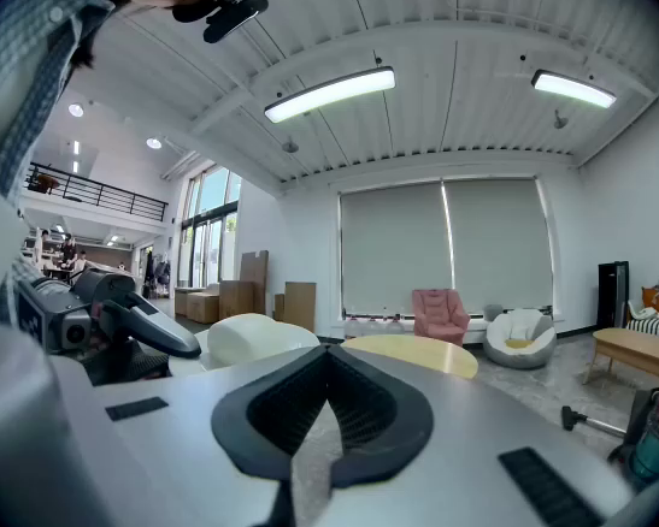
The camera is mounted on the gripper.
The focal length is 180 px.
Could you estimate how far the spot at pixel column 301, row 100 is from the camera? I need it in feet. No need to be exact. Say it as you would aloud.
Four feet
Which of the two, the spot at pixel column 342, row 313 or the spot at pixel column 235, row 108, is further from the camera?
The spot at pixel column 342, row 313
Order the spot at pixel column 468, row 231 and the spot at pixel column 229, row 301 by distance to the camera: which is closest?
The spot at pixel column 468, row 231
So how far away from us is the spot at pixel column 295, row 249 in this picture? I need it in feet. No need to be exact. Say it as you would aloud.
Ten feet
